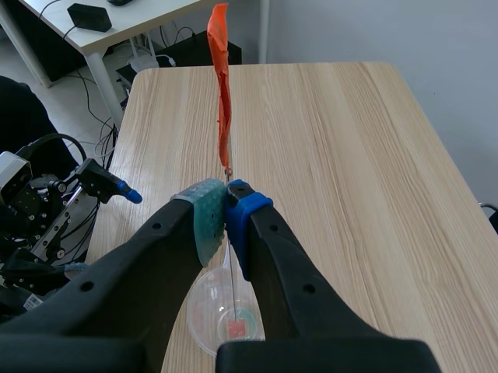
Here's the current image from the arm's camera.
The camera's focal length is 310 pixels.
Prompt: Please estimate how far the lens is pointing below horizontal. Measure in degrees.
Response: 54 deg

